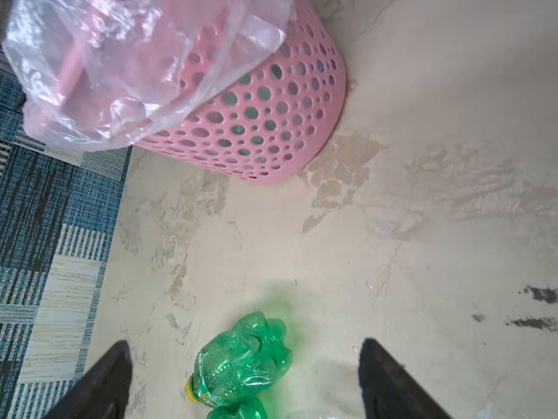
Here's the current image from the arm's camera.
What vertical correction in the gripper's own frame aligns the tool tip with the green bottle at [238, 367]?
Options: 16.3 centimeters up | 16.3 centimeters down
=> 16.3 centimeters down
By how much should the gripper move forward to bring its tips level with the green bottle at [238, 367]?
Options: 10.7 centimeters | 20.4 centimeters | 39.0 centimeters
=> 10.7 centimeters
